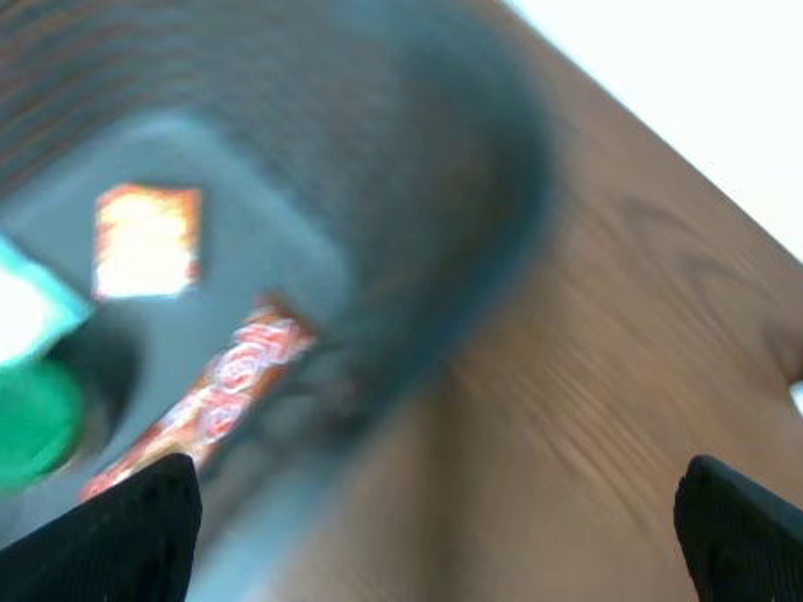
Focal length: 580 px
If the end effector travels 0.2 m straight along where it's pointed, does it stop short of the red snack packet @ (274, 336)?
yep

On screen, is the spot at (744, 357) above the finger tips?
Yep.

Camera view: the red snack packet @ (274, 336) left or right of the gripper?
It's left for the red snack packet @ (274, 336).

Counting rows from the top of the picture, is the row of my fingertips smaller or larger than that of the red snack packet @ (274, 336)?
The row number is larger for the fingertips.

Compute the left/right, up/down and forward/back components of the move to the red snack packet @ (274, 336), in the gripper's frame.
Go 0.115 m left, 0.145 m down and 0.285 m forward.

